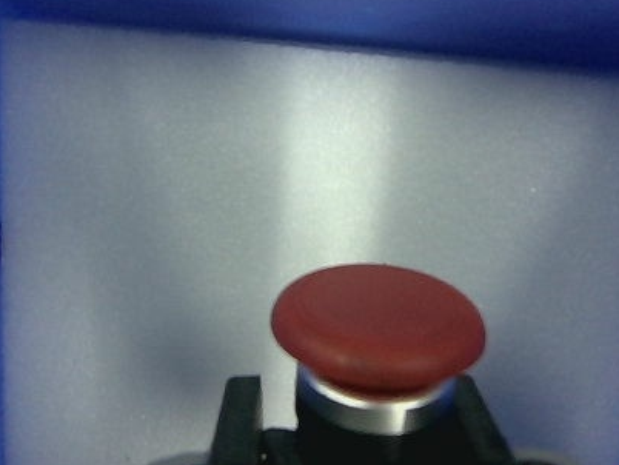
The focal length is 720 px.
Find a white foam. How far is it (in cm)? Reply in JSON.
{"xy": [188, 173], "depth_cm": 18.2}
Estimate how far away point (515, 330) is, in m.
0.192
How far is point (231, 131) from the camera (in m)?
0.180
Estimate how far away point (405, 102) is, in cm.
17.9
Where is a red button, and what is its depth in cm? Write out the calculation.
Position in the image: (379, 330)
Endpoints: (271, 322), (484, 337)
Size in the image = sqrt((484 - 271)^2 + (337 - 322)^2) = 214 px
Physical size: about 4.1 cm
Distance = focal length * physical size / size in the image = 720 * 4.1 / 214 = 13.8 cm
